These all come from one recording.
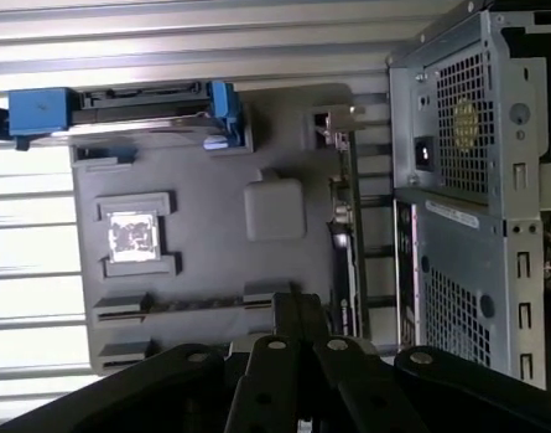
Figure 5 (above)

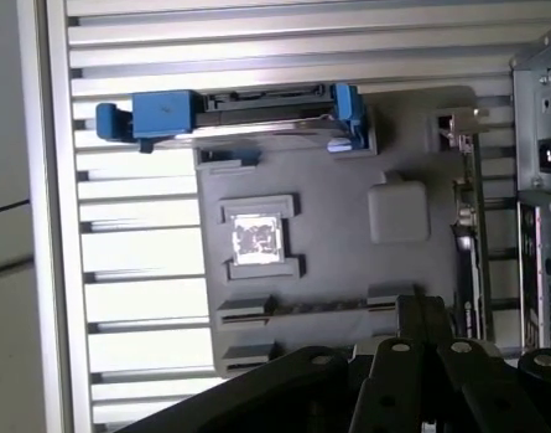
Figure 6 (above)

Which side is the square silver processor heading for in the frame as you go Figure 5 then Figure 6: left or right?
Right
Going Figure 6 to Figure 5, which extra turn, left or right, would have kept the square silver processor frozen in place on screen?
Left
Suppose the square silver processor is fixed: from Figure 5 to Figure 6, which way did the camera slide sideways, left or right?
Left
